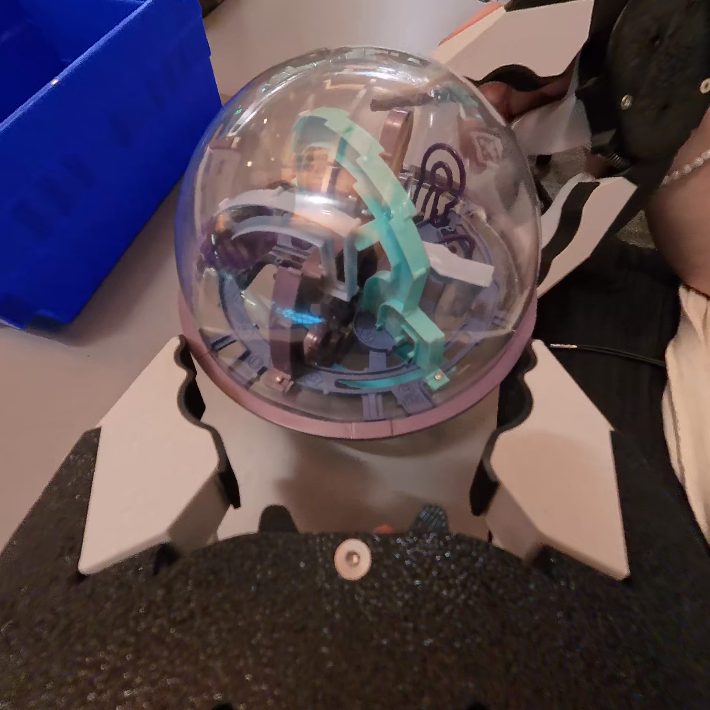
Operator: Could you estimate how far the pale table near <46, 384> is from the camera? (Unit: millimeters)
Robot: around 207 mm
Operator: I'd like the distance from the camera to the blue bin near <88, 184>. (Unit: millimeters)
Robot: around 205 mm
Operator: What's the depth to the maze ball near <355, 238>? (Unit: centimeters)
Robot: around 9.3 cm
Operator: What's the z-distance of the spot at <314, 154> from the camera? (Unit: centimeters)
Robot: around 9.8 cm
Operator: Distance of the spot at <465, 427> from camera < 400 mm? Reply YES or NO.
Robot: YES
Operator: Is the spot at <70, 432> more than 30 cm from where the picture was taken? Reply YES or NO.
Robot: NO
